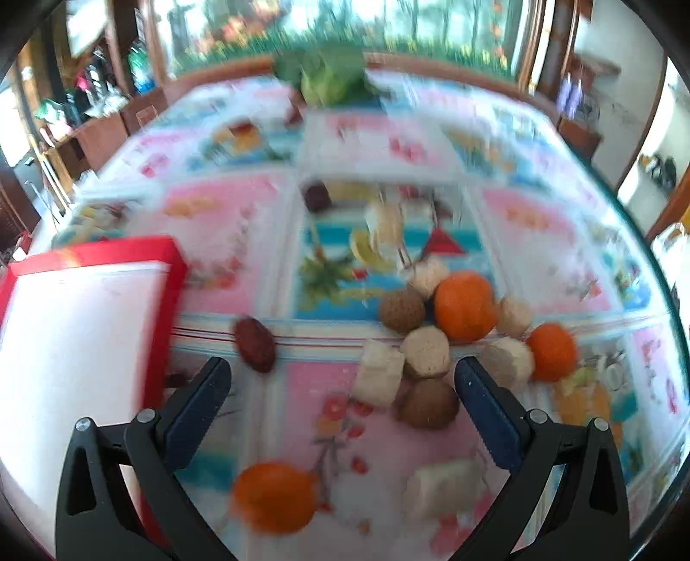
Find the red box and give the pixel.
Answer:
(86, 311)

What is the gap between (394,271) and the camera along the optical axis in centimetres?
15.6

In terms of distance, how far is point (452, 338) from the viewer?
0.387 feet

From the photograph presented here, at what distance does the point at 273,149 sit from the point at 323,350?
20.7cm

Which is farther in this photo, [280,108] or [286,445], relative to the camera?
[280,108]

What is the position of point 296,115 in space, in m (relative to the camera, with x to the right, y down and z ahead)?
(-0.054, -0.199, 0.265)

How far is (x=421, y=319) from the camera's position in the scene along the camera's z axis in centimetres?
12.3

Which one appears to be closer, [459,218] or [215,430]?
[215,430]

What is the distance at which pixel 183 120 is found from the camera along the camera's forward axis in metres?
0.305

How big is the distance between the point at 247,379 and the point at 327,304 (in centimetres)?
5.8

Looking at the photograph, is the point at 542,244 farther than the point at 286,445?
Yes

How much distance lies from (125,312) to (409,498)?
0.168m

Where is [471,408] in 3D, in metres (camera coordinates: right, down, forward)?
(0.050, 0.048, 0.087)

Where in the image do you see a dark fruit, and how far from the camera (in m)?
(317, 196), 0.172 m

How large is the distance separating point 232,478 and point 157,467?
0.218 ft

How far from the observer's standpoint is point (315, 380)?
0.120 meters

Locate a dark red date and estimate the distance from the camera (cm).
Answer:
(255,344), 11.7 cm

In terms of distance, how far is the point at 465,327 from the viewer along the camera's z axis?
4.42 inches

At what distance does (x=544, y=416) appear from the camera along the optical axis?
0.058 meters

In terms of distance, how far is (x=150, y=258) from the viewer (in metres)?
0.125
